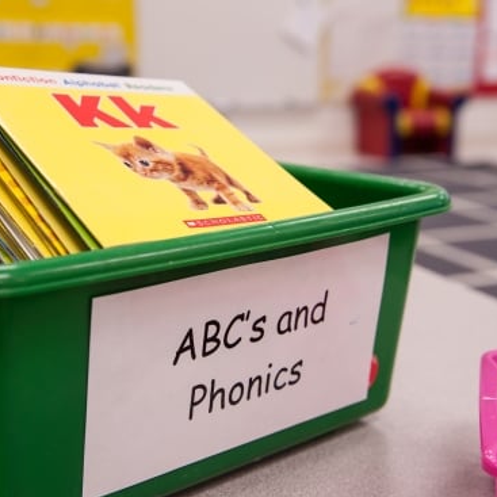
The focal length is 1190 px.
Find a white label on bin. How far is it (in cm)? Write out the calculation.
Location: (225, 360)
Edge pixels: (87, 428), (382, 282)
Span in pixels = √((382 - 87)² + (428 - 282)²) = 329 px
True span ≈ 15.3 cm
Distance from the camera = focal length × true span / span in pixels = 1190 × 15.3 / 329 = 55.3 cm
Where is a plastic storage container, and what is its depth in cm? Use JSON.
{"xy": [94, 328], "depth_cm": 49.9}
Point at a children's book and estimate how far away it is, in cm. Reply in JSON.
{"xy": [132, 155], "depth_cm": 57.0}
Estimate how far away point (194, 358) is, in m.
0.54
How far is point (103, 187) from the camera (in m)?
0.54
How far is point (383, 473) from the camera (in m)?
0.61
